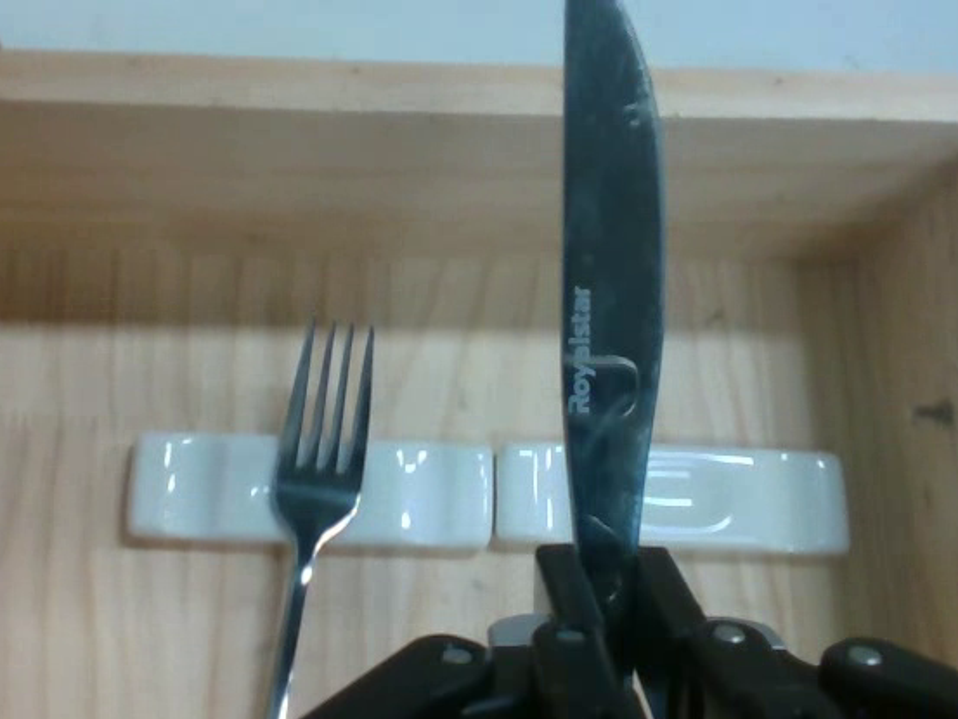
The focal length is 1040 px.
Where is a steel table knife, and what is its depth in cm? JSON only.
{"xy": [612, 295], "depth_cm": 17.0}
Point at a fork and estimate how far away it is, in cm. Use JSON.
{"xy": [312, 503], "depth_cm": 33.1}
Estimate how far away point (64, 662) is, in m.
0.326
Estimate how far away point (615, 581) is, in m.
0.174
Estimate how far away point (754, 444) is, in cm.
36.2
